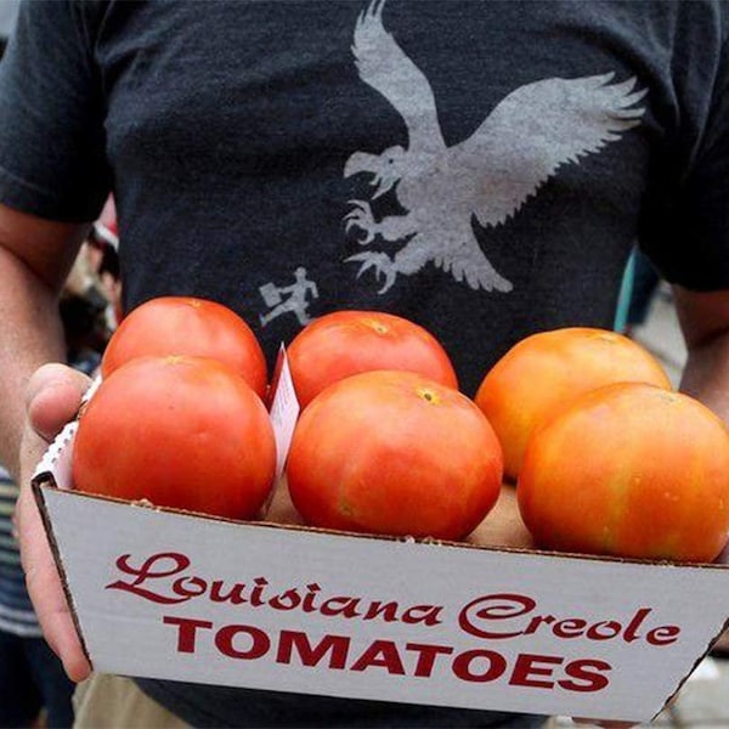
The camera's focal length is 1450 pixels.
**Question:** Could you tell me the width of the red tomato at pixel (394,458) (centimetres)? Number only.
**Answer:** 9.3

